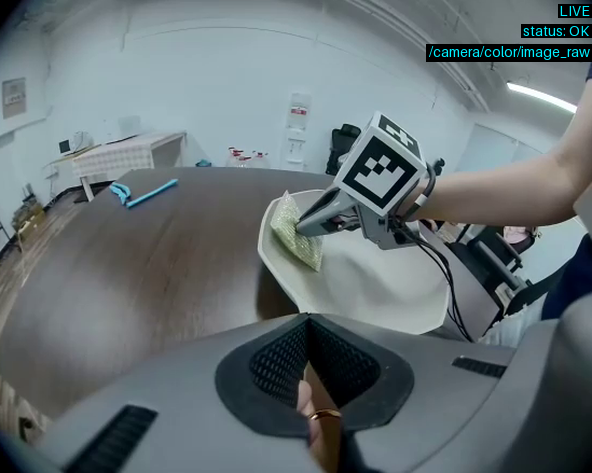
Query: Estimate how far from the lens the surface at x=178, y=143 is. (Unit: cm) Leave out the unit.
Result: 183.4
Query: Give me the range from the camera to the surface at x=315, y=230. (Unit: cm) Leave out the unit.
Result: 25.1
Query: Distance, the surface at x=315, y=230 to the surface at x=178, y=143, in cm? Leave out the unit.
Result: 262.9
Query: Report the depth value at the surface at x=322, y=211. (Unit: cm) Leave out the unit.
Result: 22.8
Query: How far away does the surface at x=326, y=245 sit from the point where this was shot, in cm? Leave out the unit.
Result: 33.2
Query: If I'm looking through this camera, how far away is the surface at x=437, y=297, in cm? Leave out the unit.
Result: 19.7
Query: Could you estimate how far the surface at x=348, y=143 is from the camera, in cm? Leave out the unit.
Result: 233.4
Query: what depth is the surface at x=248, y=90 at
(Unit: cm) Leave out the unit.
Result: 176.6
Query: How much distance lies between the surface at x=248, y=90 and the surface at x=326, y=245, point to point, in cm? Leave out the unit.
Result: 257.8
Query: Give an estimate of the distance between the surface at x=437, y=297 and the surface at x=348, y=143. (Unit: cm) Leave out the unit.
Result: 273.9
